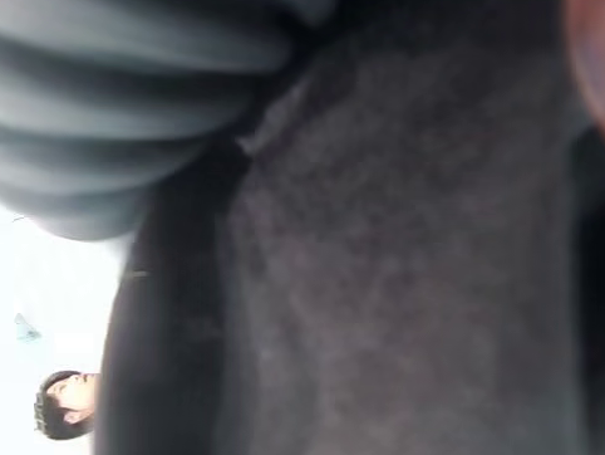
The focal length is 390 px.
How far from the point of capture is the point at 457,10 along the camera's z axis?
66mm

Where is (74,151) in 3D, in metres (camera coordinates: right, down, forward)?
(-0.036, -0.012, 0.063)

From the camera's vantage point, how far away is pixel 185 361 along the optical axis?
2.68 inches

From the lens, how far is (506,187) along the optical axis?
6.2 cm

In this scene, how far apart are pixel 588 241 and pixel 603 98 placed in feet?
0.083

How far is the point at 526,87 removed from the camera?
64mm

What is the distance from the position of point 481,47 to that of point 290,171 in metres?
0.038

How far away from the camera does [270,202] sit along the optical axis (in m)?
0.070

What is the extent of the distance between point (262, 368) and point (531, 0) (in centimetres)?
7.7

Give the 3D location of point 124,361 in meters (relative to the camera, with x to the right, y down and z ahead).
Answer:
(-0.031, 0.023, 0.067)

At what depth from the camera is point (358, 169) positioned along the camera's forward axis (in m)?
0.066

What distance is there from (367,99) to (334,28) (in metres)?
0.014

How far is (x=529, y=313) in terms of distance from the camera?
0.056 metres

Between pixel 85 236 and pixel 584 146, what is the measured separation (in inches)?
3.92

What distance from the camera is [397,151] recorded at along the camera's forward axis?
65mm

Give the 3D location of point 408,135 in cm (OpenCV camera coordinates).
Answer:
(1.8, -1.5, 6.5)

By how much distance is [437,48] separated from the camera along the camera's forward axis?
0.066m
